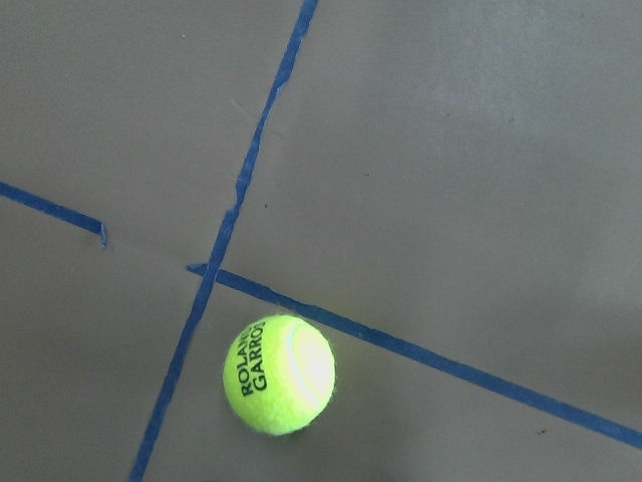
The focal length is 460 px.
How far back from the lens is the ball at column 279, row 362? I'd say 26 cm.
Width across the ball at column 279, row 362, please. Maybe 7 cm.
